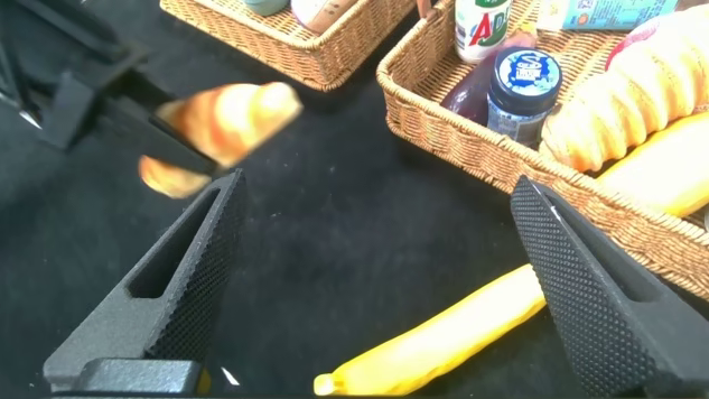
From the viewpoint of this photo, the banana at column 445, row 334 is 25.4 cm away.
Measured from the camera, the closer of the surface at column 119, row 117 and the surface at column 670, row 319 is the surface at column 670, row 319.
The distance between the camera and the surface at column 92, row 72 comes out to 21.1 cm.
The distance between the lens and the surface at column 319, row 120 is 41.0 cm.
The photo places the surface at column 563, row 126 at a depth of 26.3 cm.
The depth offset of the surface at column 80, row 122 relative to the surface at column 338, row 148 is -17.6 cm.
